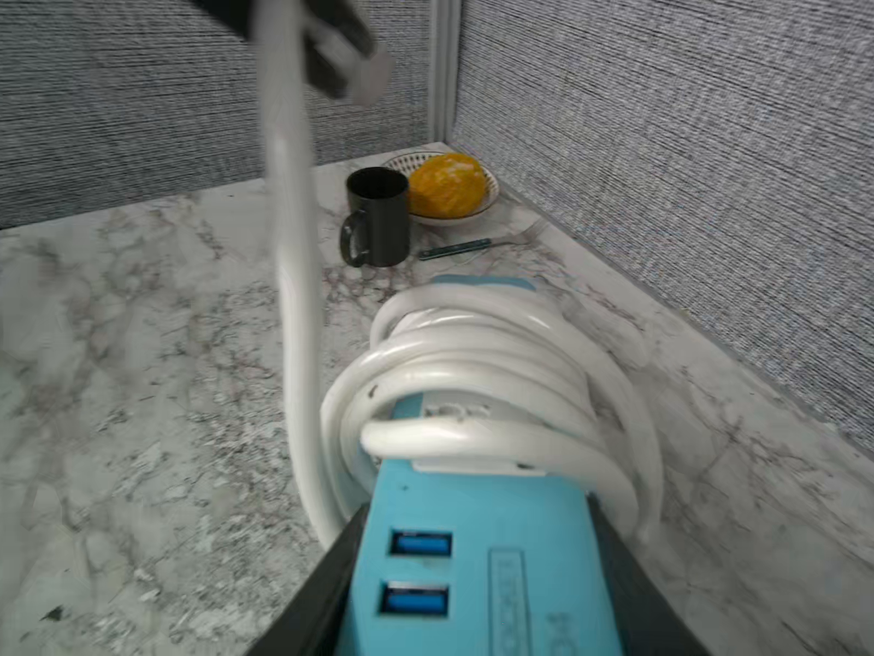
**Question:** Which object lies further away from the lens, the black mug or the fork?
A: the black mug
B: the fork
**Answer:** B

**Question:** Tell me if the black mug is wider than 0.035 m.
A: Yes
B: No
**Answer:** A

